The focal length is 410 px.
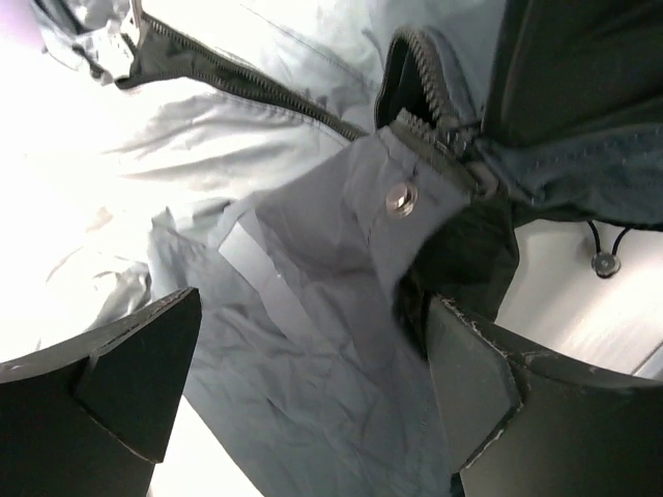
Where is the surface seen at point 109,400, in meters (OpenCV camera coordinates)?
(-0.047, 0.032, 0.088)

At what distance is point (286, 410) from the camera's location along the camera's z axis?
0.316m

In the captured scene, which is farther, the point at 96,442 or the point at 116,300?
the point at 116,300

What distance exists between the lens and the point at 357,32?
300mm

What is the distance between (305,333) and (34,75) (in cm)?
52.3

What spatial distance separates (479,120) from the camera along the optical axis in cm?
11.5

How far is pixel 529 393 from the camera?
70 mm

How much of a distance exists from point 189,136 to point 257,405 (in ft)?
0.776

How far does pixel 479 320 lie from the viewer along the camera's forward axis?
108mm

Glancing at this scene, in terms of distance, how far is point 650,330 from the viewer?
10.20 inches

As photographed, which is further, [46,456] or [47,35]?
[47,35]

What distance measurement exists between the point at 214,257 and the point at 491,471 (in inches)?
12.22

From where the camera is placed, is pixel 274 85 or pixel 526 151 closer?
pixel 526 151

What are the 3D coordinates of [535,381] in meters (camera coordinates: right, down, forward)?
(0.036, 0.022, 0.068)

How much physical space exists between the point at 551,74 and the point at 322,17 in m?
0.276

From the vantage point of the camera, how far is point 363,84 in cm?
30.9

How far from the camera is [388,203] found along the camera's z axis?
0.119m

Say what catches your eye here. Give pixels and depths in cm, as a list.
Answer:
- snap (399,199): 11.5 cm
- hem drawcord toggle (602,264): 27.1 cm
